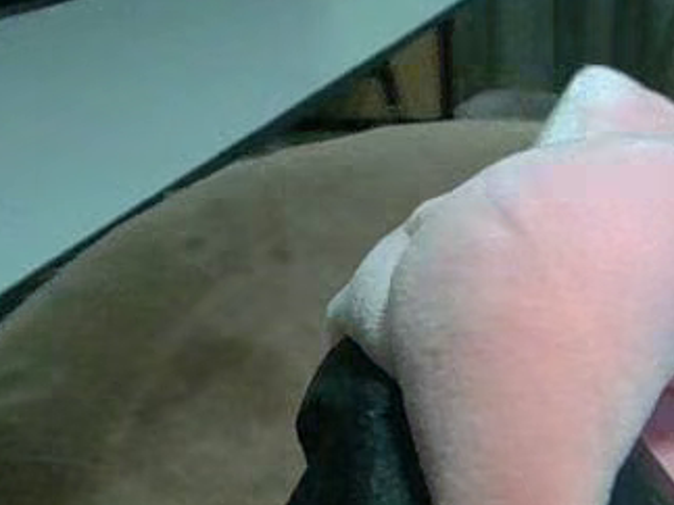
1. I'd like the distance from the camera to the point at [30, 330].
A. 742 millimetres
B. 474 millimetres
B.
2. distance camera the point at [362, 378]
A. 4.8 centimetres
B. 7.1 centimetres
B.
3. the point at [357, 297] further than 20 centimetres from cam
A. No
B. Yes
A.
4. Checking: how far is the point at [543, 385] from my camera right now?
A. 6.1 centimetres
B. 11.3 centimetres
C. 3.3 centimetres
A.
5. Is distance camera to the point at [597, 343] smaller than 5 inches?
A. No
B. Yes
B.
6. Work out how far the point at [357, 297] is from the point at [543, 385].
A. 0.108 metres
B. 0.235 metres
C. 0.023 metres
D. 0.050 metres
C.
